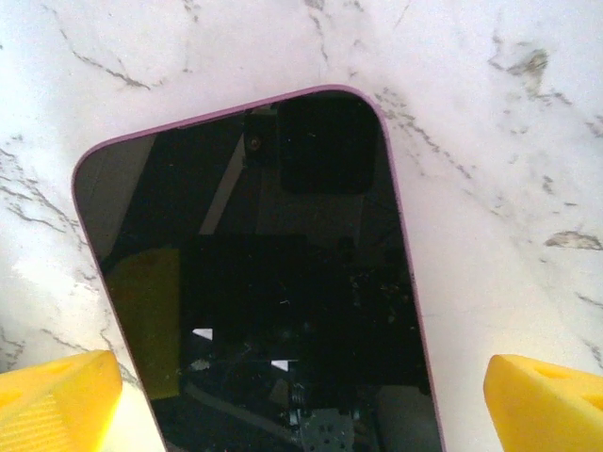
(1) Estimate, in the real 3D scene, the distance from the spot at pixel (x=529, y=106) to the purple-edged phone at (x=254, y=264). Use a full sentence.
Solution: A straight line from the spot at pixel (x=529, y=106) to the purple-edged phone at (x=254, y=264) would be 76 millimetres long.
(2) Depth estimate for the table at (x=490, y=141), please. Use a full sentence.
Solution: The distance between the lens and the table at (x=490, y=141) is 89 millimetres.
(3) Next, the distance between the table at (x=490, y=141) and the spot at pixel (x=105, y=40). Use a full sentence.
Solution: The vector from the table at (x=490, y=141) to the spot at pixel (x=105, y=40) has a length of 94 millimetres.
